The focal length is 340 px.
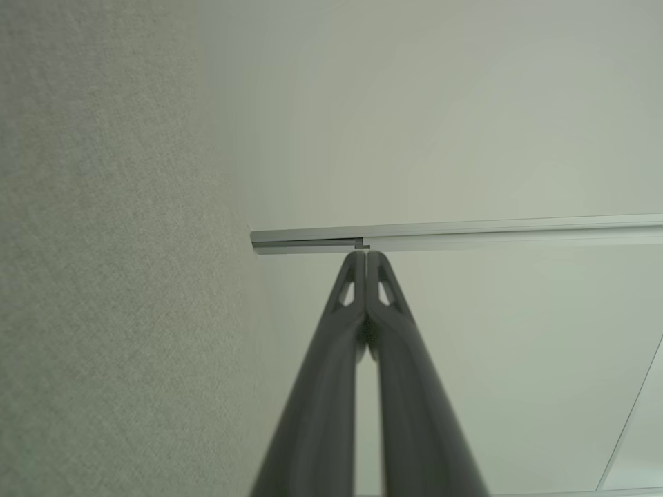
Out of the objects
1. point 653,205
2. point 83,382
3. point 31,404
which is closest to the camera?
point 31,404

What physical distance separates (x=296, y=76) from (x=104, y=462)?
1.983 ft

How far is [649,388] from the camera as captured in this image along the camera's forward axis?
862 mm

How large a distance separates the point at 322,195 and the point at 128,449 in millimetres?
565

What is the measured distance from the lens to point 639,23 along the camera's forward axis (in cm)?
48.7

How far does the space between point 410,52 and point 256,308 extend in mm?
502

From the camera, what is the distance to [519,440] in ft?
3.348

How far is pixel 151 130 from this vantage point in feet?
0.835

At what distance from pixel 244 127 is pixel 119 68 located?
0.463 m

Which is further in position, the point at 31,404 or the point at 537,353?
the point at 537,353

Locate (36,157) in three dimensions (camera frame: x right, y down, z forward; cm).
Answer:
(-13.9, -4.3, 17.0)

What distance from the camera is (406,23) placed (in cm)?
55.3

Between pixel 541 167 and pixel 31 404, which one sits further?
pixel 541 167

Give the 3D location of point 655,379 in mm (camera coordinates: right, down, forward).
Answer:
(928, 384, 845)

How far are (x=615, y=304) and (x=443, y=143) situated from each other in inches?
24.13

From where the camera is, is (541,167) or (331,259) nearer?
(541,167)

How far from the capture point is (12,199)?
0.158 m

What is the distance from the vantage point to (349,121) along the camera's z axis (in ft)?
2.110

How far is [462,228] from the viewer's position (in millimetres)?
716

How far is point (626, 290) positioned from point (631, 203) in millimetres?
235

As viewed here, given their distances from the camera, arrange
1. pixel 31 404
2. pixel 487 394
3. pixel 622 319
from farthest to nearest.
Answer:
pixel 487 394 > pixel 622 319 > pixel 31 404

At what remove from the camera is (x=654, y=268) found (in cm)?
69.8

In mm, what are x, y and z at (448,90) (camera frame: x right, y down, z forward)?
(217, -294, 593)
